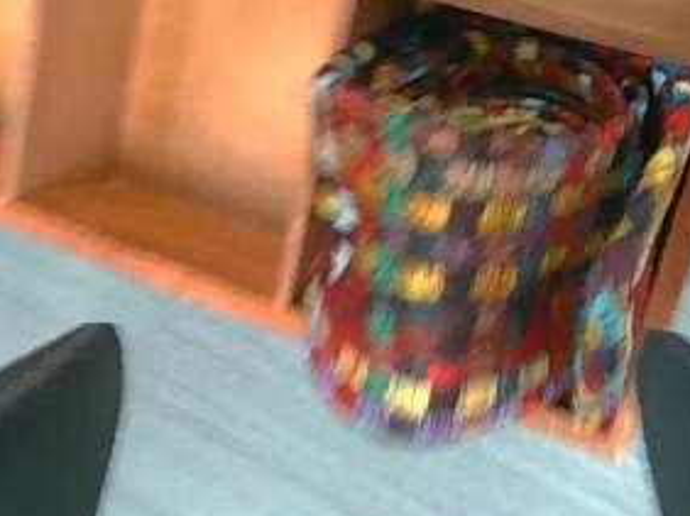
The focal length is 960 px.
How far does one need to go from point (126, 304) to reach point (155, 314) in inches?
0.44

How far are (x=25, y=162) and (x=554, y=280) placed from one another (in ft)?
0.49

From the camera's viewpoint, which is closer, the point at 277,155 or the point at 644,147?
the point at 644,147

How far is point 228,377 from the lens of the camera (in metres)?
0.30

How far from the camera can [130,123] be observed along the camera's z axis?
0.29m

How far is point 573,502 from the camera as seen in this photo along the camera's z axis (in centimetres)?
26.7

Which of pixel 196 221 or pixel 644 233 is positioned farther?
pixel 196 221

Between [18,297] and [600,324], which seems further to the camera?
[18,297]

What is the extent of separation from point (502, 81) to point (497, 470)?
0.416 feet

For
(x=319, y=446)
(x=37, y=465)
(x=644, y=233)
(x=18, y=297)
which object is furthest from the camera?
(x=18, y=297)

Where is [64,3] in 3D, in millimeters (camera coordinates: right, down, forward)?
(-72, -66, 250)

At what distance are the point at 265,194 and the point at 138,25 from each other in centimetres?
6.2

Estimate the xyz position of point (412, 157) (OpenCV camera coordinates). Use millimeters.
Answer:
(12, -17, 162)

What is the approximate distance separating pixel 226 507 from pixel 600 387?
0.17 metres

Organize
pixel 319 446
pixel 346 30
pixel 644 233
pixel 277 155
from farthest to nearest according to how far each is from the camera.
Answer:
pixel 319 446 → pixel 277 155 → pixel 346 30 → pixel 644 233

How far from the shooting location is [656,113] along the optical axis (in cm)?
17.9

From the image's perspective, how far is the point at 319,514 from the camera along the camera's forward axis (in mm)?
300

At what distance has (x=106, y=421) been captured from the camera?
0.15 m

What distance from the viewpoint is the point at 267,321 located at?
237mm

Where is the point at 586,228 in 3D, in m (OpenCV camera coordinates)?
(0.045, -0.006, 0.178)

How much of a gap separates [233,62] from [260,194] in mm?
38

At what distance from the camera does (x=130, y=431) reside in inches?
12.67

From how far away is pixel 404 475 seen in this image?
286 millimetres
